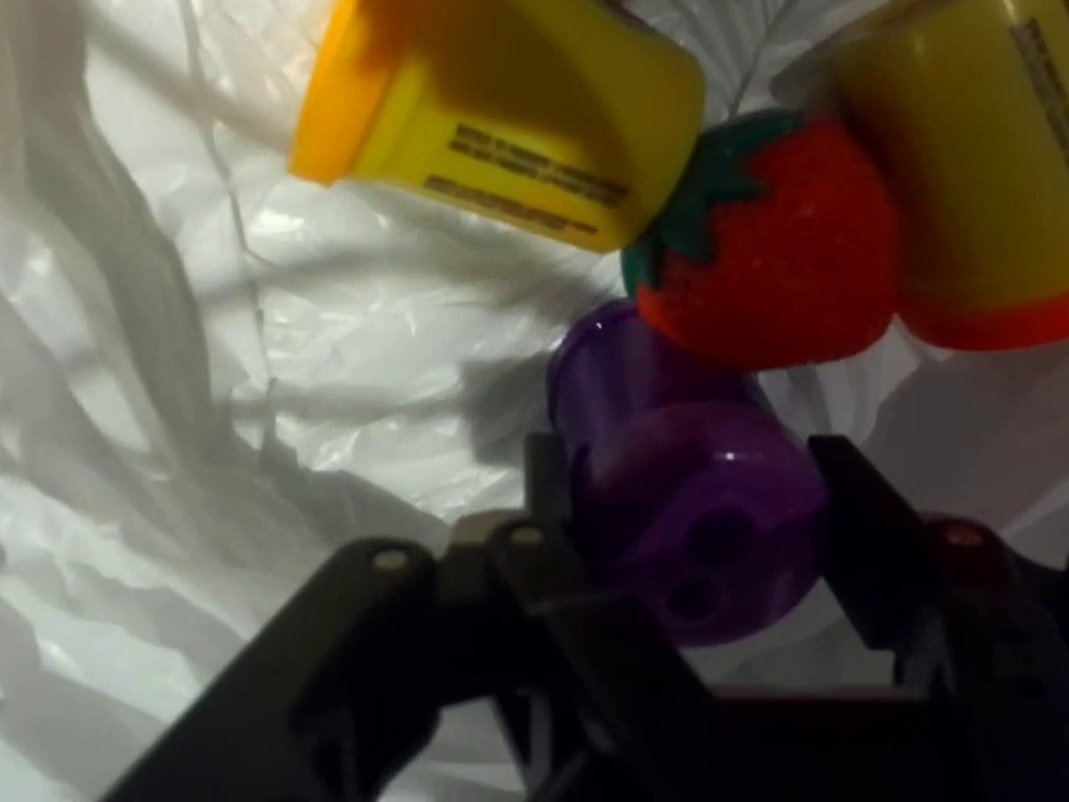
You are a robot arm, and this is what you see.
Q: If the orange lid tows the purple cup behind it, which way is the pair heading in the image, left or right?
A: left
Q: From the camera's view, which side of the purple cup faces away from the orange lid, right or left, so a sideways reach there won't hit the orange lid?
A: right
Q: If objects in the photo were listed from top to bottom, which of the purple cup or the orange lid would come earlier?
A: the orange lid
